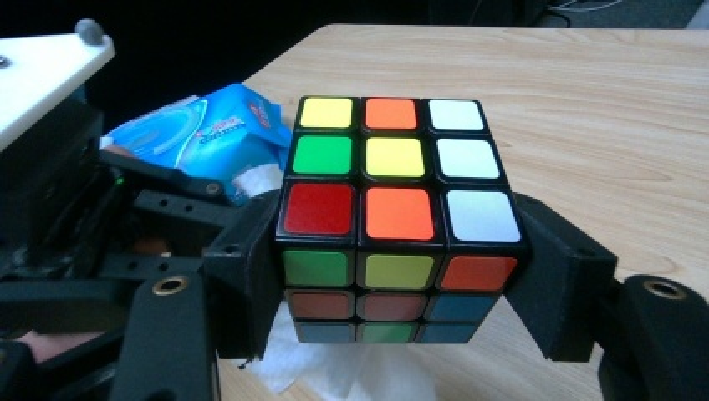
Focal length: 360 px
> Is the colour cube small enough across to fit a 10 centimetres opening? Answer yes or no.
Yes.
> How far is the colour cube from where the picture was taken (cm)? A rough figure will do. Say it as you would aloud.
Eight centimetres.
